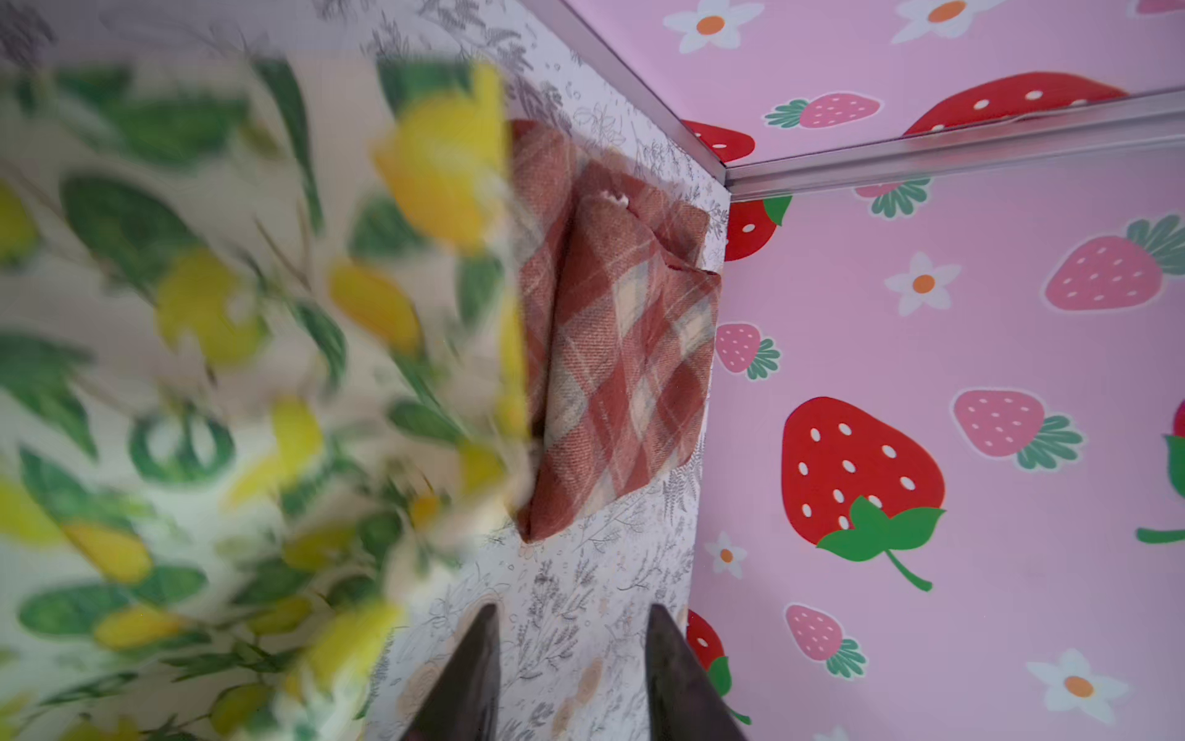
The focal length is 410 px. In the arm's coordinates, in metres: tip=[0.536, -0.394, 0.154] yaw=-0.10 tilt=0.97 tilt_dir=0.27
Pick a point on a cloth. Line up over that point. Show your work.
Cloth: at (619, 297)
Going straight down, the gripper lands at: (314, 488)
Gap right in the image ≈ 0.157 m
Gap up in the image ≈ 0.075 m
Image right, in the arm's axes = (cos(yaw), sin(yaw)) = (cos(-0.10), sin(-0.10)) = (0.995, -0.100)
Image up, in the arm's axes = (-sin(yaw), cos(yaw)) = (0.100, 0.995)
Move = gap right × image right + gap up × image up = 0.157 × (0.995, -0.100) + 0.075 × (0.100, 0.995) = (0.164, 0.059) m
Goal = tip + move = (0.536, -0.394) + (0.164, 0.059) = (0.700, -0.335) m
Length of the move = √(0.164² + 0.059²) = 0.174 m
Already lined up (within 0.02 m)? 0.174 ≥ 0.02, so no
